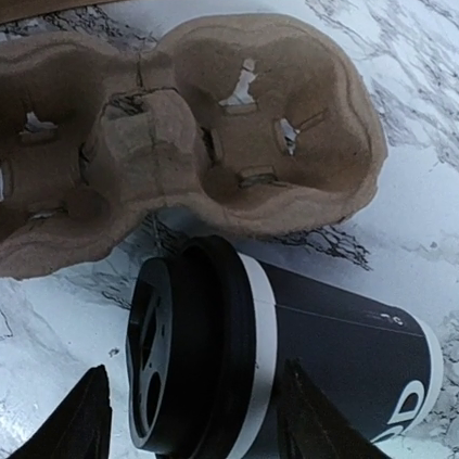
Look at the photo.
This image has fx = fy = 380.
Query: How far forward along the approach axis does the brown cardboard carrier located at (137, 134) sit relative to the gripper's fingertips?
Result: Roughly 3.0 inches ahead of the tips.
Query: How should I move — left/right, up/down — so the gripper aims at the brown cardboard carrier located at (137, 134)?
Result: Needs 0.8 inches to the left and 1.8 inches up to point at the brown cardboard carrier located at (137, 134).
Query: How much space is there between your fingertips and the black cup located at (218, 320)?
Result: Around 0.8 inches to the black cup located at (218, 320).
